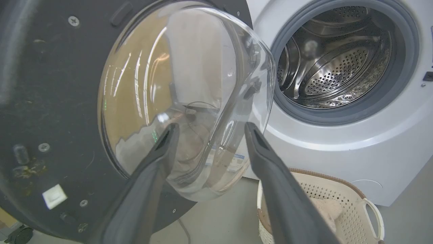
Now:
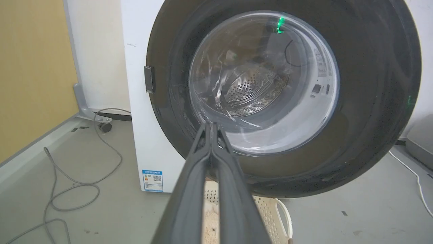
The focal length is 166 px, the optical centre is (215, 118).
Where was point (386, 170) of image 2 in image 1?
out of view
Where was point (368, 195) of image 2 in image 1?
out of view
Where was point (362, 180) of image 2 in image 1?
out of view
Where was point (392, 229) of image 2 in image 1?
out of view
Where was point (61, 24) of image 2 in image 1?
hidden
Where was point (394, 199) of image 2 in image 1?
out of view
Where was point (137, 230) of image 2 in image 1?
[220, 204]
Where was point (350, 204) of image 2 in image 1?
out of view
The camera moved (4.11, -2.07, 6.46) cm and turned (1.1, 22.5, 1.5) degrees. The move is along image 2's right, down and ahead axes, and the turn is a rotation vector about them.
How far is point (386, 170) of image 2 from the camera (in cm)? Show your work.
Match in image 1: out of view, so can't triangulate
Depth ≈ 93.8 cm
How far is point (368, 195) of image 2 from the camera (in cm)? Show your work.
Match in image 1: out of view, so can't triangulate
Depth ≈ 77.4 cm
